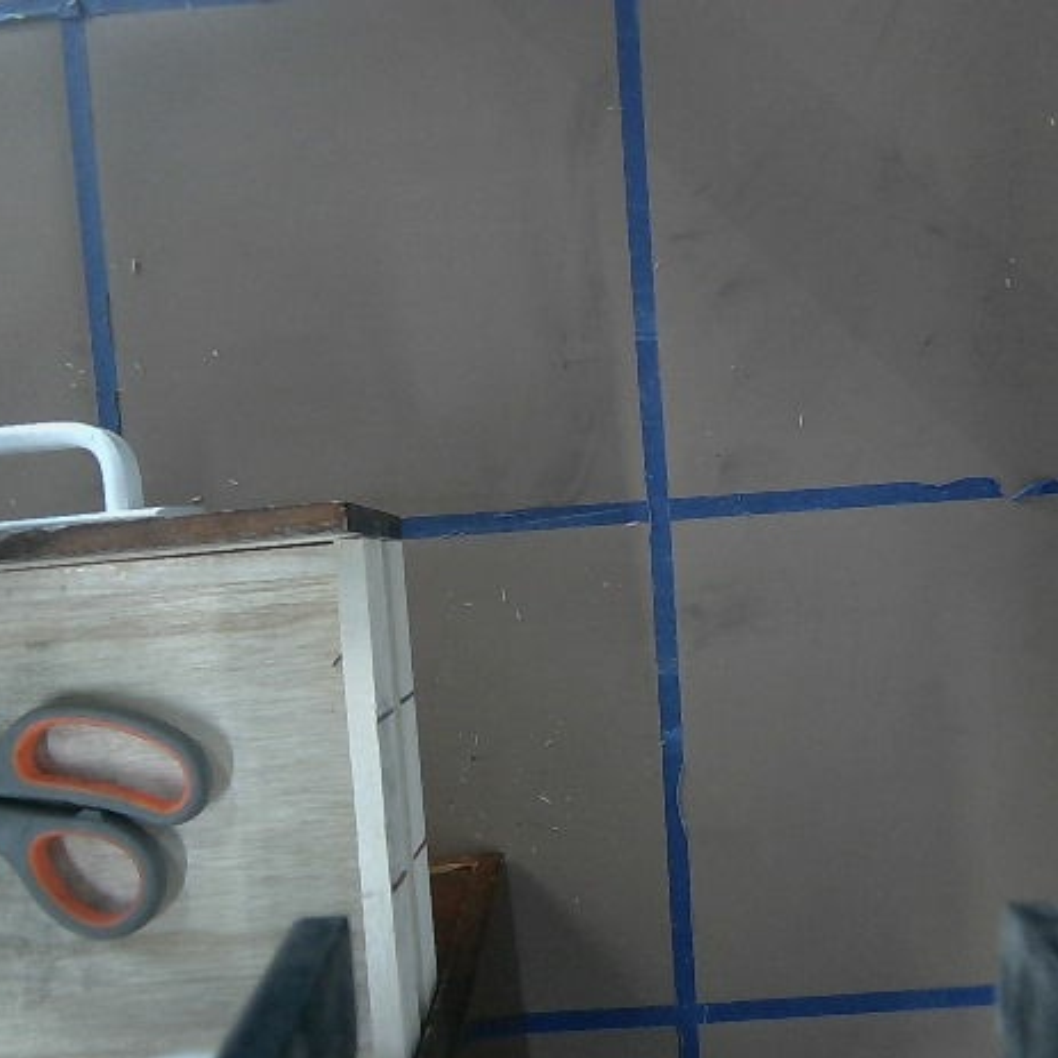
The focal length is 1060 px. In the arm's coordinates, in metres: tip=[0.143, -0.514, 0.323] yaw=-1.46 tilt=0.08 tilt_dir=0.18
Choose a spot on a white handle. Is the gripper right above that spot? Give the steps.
White handle: pixel (33, 435)
Where the gripper would land: (626, 658)
Offset right in the image ~ -0.188 m
Offset up in the image ~ 0.094 m
Image right, in the arm's axes = (cos(yaw), sin(yaw)) = (cos(-1.46), sin(-1.46)) = (0.111, -0.994)
Image up, in the arm's axes = (-sin(yaw), cos(yaw)) = (0.994, 0.111)
Move = offset right * image right + offset up * image up = -0.188 * (0.111, -0.994) + 0.094 * (0.994, 0.111) = (0.073, 0.197) m
Goal = tip + move = (0.143, -0.514) + (0.073, 0.197) = (0.216, -0.317) m
Length of the move = sqrt(0.073**2 + 0.197**2) = 0.210 m
Lined up (within 0.02 m)? 0.210 >= 0.02, so no
